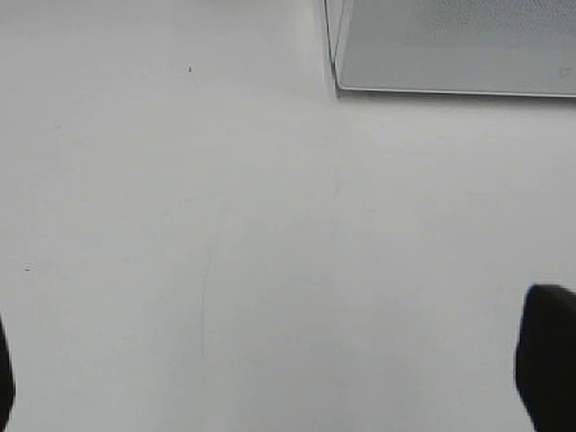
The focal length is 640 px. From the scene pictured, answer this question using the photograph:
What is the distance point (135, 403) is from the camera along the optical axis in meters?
0.367

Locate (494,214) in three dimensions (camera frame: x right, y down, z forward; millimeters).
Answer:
(151, -1, 480)

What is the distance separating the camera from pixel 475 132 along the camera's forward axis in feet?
1.761

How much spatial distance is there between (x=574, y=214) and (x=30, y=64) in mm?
456

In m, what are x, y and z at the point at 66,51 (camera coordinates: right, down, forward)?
(-0.197, -0.146, 0.571)

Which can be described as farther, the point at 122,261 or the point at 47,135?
the point at 47,135

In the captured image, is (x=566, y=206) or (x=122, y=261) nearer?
(x=122, y=261)

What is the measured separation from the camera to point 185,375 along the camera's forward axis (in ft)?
1.250

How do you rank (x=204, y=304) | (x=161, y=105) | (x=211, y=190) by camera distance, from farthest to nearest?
1. (x=161, y=105)
2. (x=211, y=190)
3. (x=204, y=304)

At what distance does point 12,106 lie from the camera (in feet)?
1.708

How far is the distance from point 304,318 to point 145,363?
102mm

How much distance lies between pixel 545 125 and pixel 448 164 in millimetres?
101

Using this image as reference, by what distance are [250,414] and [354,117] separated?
0.887ft

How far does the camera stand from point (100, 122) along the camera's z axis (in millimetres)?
516

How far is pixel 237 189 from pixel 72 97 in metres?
0.169

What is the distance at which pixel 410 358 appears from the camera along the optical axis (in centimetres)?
40.0

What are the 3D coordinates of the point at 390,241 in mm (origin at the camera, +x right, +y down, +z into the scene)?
(72, 18, 458)

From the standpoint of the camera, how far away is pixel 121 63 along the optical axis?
22.25 inches

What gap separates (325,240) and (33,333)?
0.200 metres

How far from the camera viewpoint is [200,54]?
58.0cm

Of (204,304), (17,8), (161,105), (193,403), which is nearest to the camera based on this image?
(193,403)

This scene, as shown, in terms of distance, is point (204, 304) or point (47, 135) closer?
point (204, 304)

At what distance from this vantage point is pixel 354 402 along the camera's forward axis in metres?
0.378
